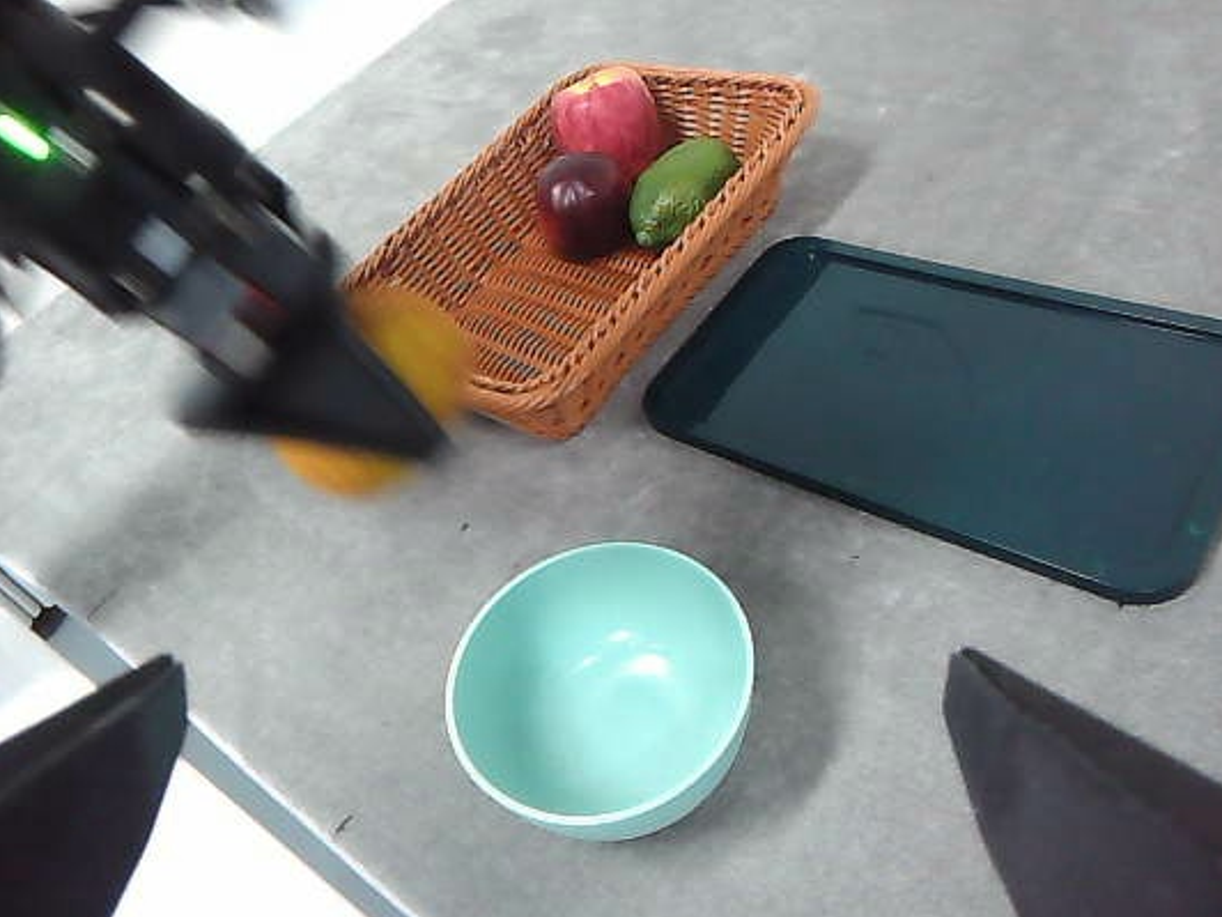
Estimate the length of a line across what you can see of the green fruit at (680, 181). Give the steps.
Physical span ≈ 7.3 cm
Edges: (634, 233), (717, 141)
Span in the image = √((717 - 634)² + (233 - 141)²) = 124 px
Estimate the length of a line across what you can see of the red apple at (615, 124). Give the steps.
Physical span ≈ 6.3 cm
Edges: (563, 151), (653, 106)
Span in the image = √((653 - 563)² + (151 - 106)²) = 101 px
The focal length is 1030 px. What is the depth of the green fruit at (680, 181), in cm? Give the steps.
Depth = focal length · physical span / span in the image = 1030 · 7.3 / 124 = 60.6 cm
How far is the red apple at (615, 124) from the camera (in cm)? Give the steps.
Depth = focal length · physical span / span in the image = 1030 · 6.3 / 101 = 64.2 cm
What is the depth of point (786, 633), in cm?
44.3
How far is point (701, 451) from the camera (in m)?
0.525
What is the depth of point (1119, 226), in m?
0.551
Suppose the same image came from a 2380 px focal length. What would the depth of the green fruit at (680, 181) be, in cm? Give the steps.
Depth = focal length · physical span / span in the image = 2380 · 7.3 / 124 = 140.1 cm
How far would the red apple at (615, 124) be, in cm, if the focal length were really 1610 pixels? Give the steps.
Depth = focal length · physical span / span in the image = 1610 · 6.3 / 101 = 100.4 cm
